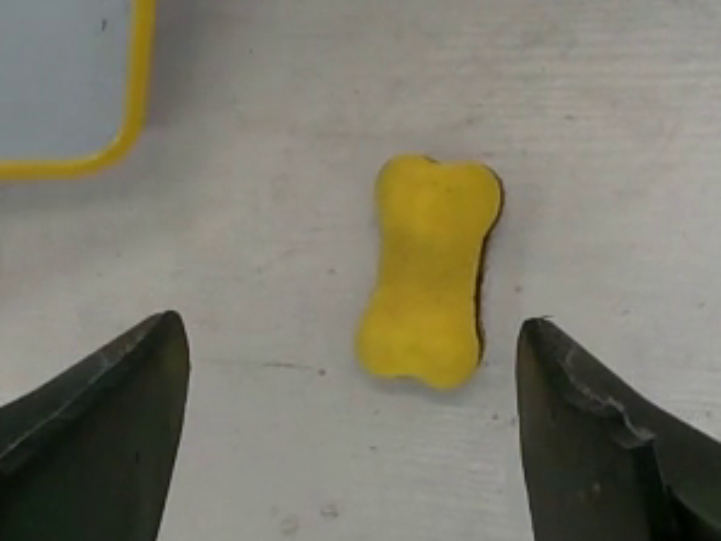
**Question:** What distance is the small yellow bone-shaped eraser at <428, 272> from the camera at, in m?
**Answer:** 0.305 m

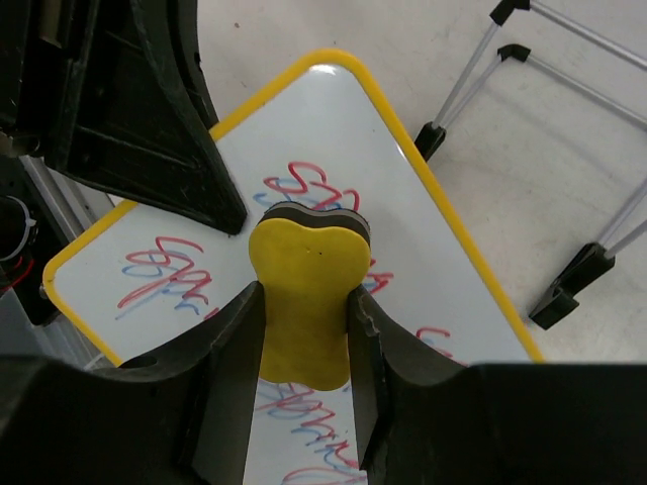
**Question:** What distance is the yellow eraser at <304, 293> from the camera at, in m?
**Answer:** 0.136 m

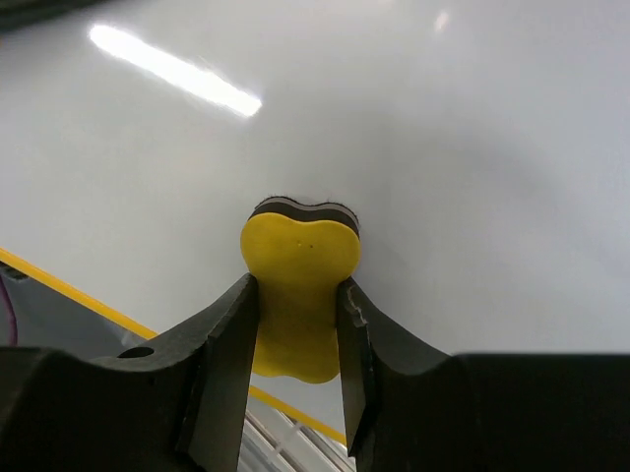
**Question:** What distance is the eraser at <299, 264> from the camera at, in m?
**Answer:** 0.131 m

